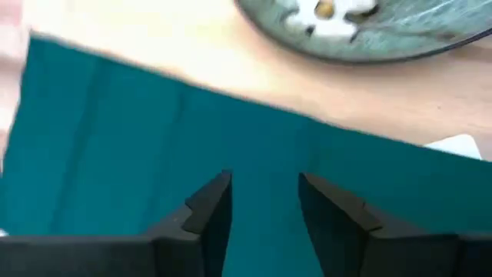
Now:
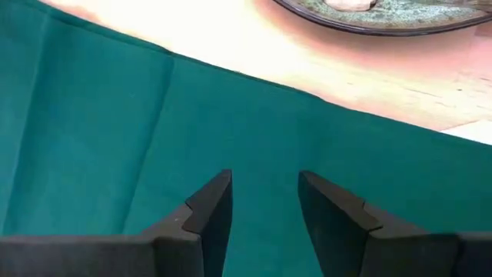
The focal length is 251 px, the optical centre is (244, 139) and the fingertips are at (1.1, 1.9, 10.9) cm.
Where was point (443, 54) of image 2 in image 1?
[425, 77]
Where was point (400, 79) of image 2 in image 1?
[387, 100]
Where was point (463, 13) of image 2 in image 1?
[431, 43]
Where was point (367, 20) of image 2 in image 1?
[348, 51]
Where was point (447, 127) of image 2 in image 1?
[430, 140]
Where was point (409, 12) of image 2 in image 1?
[384, 44]
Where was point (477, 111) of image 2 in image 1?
[456, 125]
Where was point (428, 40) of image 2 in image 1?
[409, 64]
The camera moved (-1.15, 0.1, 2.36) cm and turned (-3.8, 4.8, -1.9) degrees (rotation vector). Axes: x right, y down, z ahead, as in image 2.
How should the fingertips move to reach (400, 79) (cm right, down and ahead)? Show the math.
In image 1: (387, 100)
Lens distortion: small
With the camera's turn undone = (387, 100) rotated by (3.8, -4.8, 1.9) degrees = (363, 89)
Parallax in x = 363 − 400 = -37 px
Pixels from centre = 363 − 244 = 119 px
Depth = (focal length × move right − pixels from centre × move ahead) ÷ parallax = (251 × (-1.15) − 119 × 2.36) ÷ (-37) = (-288.65 − 280.84) ÷ (-37) = -569.49 ÷ (-37) = 15.4 cm
Right of the camera = (x − centre x) × depth ÷ focal length = (400 − 244) × 15.4 ÷ 251 = 9.6 cm
Down from the camera = (y − centre y) × depth ÷ focal length = (79 − 139) × 15.4 ÷ 251 = -3.7 cm
Offset = (right, down, depth) − fingertips = (9.6, -3.7, 15.4) − (1.1, 1.9, 10.9) = (8.5, -5.6, 4.5) cm
Between the fingers? no
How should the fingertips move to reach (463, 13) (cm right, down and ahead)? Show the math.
In image 1: (431, 43)
Lens distortion: small
With the camera's turn undone = (431, 43) rotated by (3.8, -4.8, 1.9) degrees = (408, 35)
Parallax in x = 408 − 463 = -55 px
Pixels from centre = 408 − 244 = 164 px
Depth = (focal length × move right − pixels from centre × move ahead) ÷ parallax = (251 × (-1.15) − 164 × 2.36) ÷ (-55) = (-288.65 − 387.04) ÷ (-55) = -675.69 ÷ (-55) = 12.3 cm
Right of the camera ≈ 10.9 cm
Down from the camera ≈ -6.2 cm
Offset = (right, down, depth) − fingertips = (10.9, -6.2, 12.3) − (1.1, 1.9, 10.9) = (9.8, -8.1, 1.4) cm
Between the fingers? no
